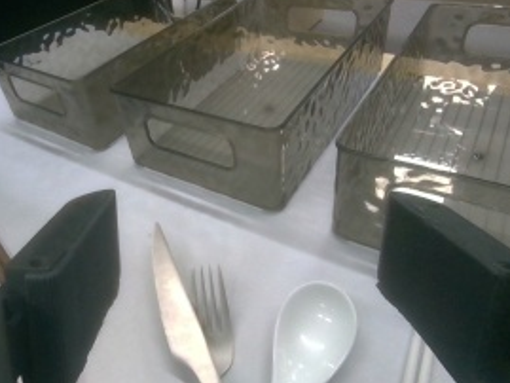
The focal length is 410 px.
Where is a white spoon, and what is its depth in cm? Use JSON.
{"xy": [317, 323], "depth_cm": 22.7}
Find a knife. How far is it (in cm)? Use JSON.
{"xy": [181, 321], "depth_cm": 23.7}
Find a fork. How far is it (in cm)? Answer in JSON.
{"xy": [207, 291], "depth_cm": 26.9}
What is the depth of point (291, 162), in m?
0.294
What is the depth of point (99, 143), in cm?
39.8
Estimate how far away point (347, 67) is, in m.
0.345
